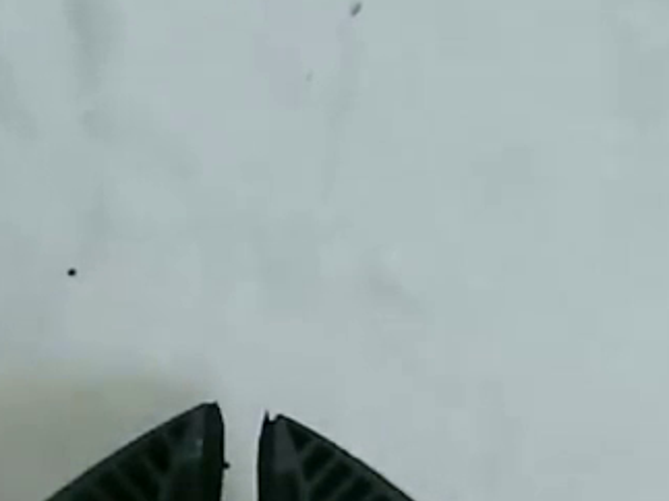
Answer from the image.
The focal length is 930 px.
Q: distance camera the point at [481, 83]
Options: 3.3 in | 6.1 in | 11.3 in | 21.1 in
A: 6.1 in
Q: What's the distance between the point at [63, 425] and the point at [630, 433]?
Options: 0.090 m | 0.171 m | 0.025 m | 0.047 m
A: 0.090 m
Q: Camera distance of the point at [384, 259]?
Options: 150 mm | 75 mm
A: 150 mm
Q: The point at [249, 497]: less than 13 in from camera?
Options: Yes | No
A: Yes
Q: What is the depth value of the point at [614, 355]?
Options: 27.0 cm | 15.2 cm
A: 15.2 cm
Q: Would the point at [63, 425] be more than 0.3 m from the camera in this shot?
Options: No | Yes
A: No
